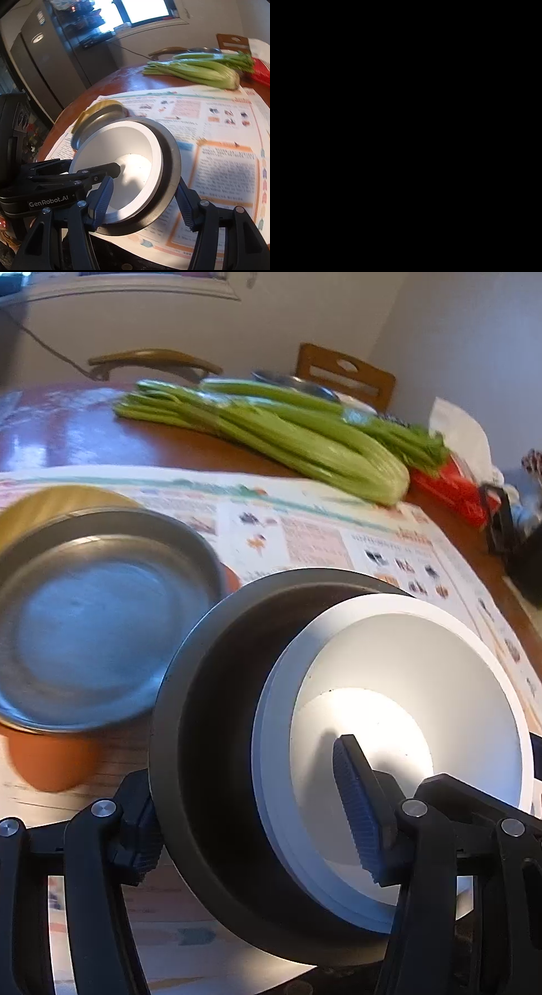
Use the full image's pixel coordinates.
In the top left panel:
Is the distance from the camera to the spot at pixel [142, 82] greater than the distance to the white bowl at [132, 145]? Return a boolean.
True

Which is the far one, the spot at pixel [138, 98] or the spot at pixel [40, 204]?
Farther: the spot at pixel [138, 98]

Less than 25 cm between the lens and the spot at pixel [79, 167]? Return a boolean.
True

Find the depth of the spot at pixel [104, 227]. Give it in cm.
Estimated at 8.7 cm.

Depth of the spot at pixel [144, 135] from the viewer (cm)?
About 12.2 cm from the camera.

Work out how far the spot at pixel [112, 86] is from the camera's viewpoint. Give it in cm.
Somewhere near 55.7 cm.

